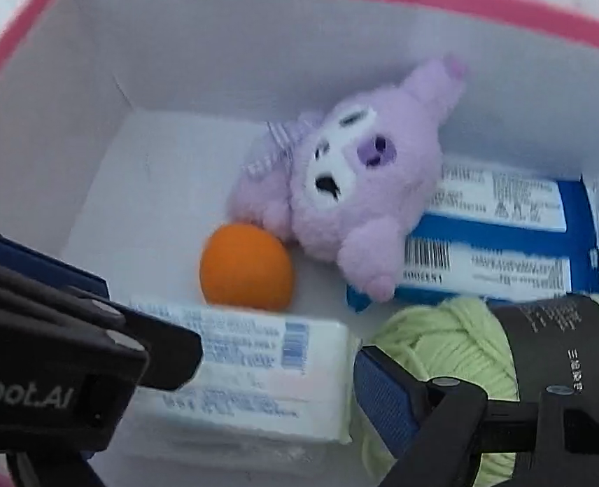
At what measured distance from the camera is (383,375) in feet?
0.367

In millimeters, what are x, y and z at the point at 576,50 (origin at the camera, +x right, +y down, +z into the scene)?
(107, -72, 169)

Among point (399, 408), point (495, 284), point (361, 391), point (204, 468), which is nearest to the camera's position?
point (399, 408)

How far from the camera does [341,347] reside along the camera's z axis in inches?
5.61

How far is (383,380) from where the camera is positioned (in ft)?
0.366

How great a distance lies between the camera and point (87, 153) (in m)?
0.227

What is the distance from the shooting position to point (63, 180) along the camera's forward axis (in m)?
0.212

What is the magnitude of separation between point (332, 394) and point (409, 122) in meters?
0.093

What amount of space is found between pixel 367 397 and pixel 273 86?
15.8cm

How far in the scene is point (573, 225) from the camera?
20.9 cm

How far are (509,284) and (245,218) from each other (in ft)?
0.351

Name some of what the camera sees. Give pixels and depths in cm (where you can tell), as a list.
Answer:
- yarn (455, 336)
- white packet (245, 373): 14.1 cm

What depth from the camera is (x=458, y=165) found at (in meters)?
0.228

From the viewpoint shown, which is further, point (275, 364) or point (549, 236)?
point (549, 236)

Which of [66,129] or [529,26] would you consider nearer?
[529,26]

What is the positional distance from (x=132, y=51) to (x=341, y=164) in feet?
0.396

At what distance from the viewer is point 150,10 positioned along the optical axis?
0.668ft

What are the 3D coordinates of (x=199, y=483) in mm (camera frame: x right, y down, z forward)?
(-33, 84, 169)
